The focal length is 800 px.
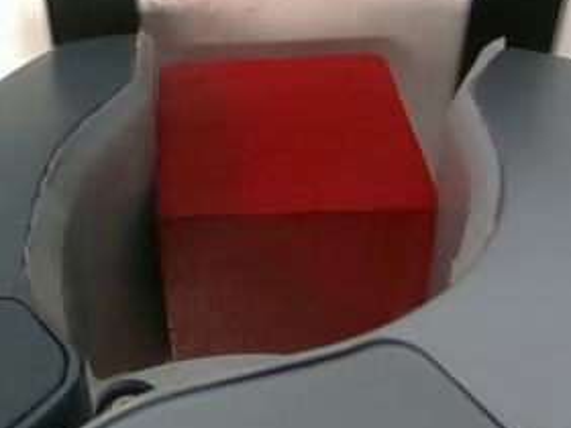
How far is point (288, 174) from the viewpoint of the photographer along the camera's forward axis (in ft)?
0.393

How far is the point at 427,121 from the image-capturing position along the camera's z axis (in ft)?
0.554

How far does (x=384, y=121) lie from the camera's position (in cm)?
13.1

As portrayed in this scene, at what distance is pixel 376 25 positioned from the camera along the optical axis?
15.3 cm

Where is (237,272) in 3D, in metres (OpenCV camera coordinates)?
(-0.007, 0.008, 0.119)

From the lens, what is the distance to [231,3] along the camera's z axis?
146mm

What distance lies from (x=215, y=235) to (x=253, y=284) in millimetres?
11

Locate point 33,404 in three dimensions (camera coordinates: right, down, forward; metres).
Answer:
(-0.021, 0.016, 0.066)

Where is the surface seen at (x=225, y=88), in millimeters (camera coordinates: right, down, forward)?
(-10, -22, 138)

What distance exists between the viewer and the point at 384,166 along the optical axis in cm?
12.2

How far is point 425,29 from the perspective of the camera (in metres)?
0.154

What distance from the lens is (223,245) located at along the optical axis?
0.380 ft

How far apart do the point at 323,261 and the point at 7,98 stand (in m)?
0.050

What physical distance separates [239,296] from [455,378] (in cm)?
6.0

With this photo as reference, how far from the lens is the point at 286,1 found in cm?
14.7

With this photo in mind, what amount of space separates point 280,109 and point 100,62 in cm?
3.5

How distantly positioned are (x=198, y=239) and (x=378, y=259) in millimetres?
26

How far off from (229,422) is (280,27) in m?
0.103
